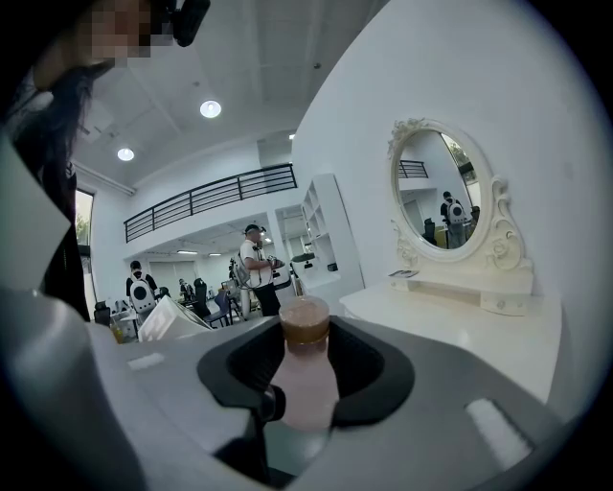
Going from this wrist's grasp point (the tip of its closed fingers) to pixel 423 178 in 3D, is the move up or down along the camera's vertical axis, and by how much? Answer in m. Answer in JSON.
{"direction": "up", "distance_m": 0.371}

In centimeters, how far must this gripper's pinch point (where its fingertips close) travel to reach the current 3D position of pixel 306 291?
143.4

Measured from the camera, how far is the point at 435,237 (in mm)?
579

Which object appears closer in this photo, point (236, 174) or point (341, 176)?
point (341, 176)

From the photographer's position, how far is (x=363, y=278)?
1459mm

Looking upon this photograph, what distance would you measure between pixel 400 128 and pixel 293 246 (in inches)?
205.73

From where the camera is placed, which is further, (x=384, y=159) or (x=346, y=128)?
(x=346, y=128)

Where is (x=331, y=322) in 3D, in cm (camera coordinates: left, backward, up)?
(-1.7, -9.1, -5.4)

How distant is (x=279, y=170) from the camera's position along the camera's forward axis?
3.883 m

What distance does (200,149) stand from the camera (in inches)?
131.77

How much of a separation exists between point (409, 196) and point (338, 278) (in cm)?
102.6

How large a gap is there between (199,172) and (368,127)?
4956mm

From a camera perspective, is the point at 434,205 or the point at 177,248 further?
the point at 177,248

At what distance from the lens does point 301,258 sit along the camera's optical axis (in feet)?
9.216

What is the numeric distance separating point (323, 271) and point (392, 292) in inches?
55.63

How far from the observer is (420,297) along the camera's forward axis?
0.560 m

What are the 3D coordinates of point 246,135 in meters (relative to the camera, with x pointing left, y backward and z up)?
(1.794, -3.575, 3.234)

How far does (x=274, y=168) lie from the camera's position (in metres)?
3.861

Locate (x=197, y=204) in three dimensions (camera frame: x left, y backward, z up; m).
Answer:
(3.063, -3.456, 1.096)

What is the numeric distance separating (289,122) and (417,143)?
4.458 metres

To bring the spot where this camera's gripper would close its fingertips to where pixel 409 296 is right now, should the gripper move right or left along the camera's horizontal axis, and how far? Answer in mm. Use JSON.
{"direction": "right", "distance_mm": 518}

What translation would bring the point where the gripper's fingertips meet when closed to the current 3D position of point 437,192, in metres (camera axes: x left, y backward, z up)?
(-0.615, -0.412, 0.292)

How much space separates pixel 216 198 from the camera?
11.642 ft

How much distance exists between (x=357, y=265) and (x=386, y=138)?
1.155 metres

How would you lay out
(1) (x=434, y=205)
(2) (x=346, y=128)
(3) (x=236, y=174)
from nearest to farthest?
(1) (x=434, y=205) → (2) (x=346, y=128) → (3) (x=236, y=174)

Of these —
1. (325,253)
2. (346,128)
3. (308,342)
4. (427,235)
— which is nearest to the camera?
(308,342)

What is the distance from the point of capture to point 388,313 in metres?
0.553
